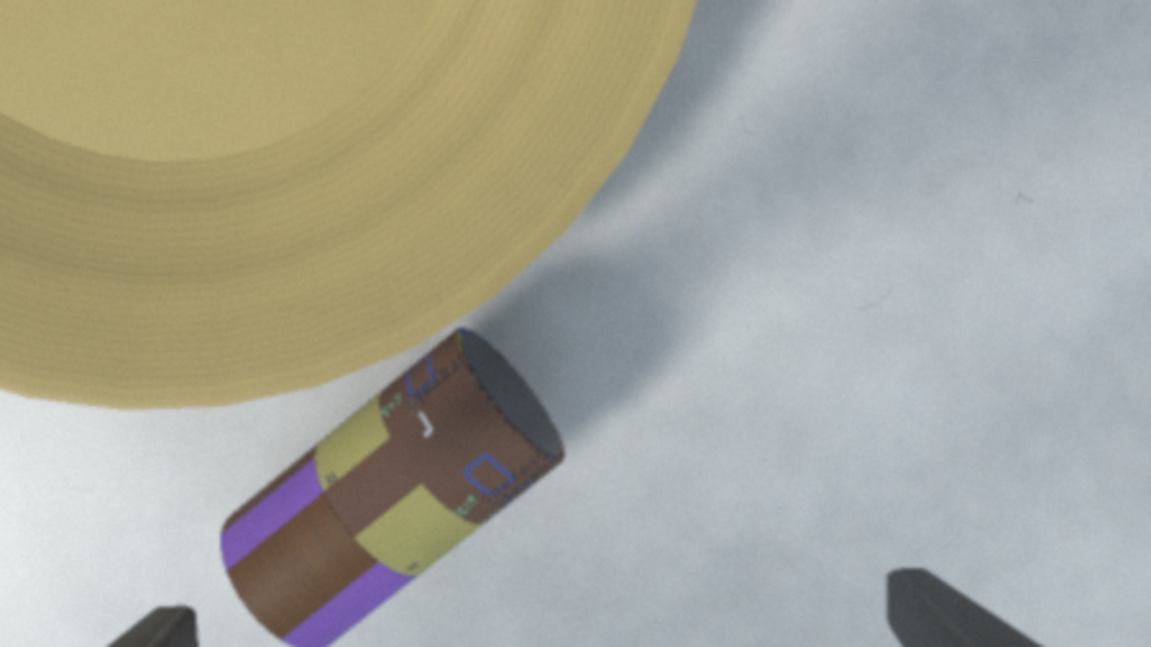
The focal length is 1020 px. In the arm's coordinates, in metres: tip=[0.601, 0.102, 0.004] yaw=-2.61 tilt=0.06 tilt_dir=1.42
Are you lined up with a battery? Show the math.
Battery: pixel (387, 492)
Spot straight below the gripper: (550, 456)
Gap right in the picture ~ -0.030 m
Gap up in the picture ~ 0.007 m, after correcting for the viewing angle (in raw pixels, the point is below the landing spot)
Picture right, in the arm's axes = (cos(yaw), sin(yaw)) = (cos(-2.61), sin(-2.61)) = (-0.862, -0.507)
Picture up, in the arm's axes = (-sin(yaw), cos(yaw)) = (0.507, -0.862)
Move = gap right * picture right + gap up * picture up = -0.030 * (-0.862, -0.507) + 0.007 * (0.507, -0.862) = (0.029, 0.009) m
Target = tip + move = (0.601, 0.102) + (0.029, 0.009) = (0.630, 0.111) m
Distance to move = sqrt(0.029**2 + 0.009**2) = 0.030 m
Lined up (within 0.02 m)? 0.030 >= 0.02, so no
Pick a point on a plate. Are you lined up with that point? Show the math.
Plate: pixel (221, 60)
Spot straight below the gripper: (550, 456)
Gap right in the picture ~ -0.061 m
Gap up in the picture ~ 0.086 m
Picture right, in the arm's axes = (cos(yaw), sin(yaw)) = (cos(-2.61), sin(-2.61)) = (-0.862, -0.507)
Picture up, in the arm's axes = (-sin(yaw), cos(yaw)) = (0.507, -0.862)
Move = gap right * picture right + gap up * picture up = -0.061 * (-0.862, -0.507) + 0.086 * (0.507, -0.862) = (0.096, -0.043) m
Target = tip + move = (0.601, 0.102) + (0.096, -0.043) = (0.697, 0.059) m
Distance to move = sqrt(0.096**2 + (-0.043)**2) = 0.105 m
Lined up (within 0.02 m)? 0.105 >= 0.02, so no
